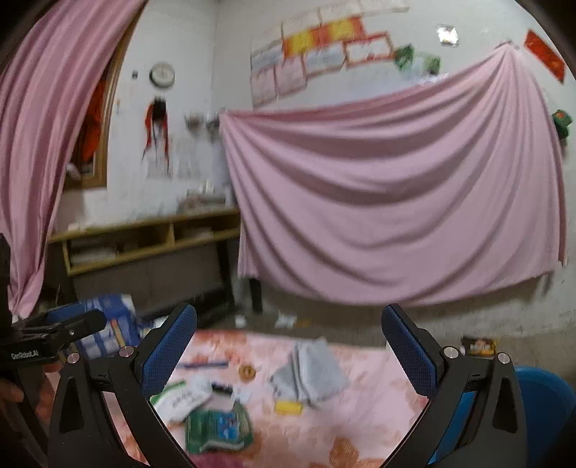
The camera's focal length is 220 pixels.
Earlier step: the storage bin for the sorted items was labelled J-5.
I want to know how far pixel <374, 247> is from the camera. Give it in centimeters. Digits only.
92.3

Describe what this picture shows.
A black gripper reaches over a pink patterned cloth scattered with small items, with a blue tub to the right, a draped pink curtain and pale walls behind, and a hand holding a black device at the left.

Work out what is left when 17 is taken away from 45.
28

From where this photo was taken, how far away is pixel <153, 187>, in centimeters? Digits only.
113.3

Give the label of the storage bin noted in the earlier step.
The storage bin was labelled J-5.

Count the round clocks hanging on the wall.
There is one round clock on the wall.

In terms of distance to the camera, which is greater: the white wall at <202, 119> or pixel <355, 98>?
white wall at <202, 119>

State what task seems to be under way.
The gripper seems to be picking up or sorting the small items scattered on a patterned cloth.

